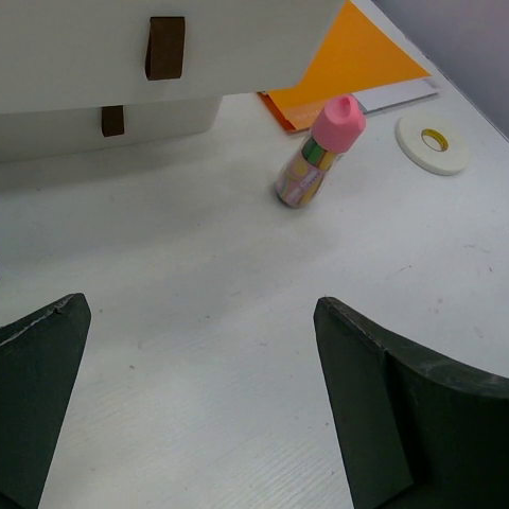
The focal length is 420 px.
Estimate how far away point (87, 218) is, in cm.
39.8
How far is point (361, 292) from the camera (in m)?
0.44
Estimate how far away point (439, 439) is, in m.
0.07
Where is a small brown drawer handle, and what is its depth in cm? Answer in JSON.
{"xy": [167, 31], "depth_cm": 23.3}
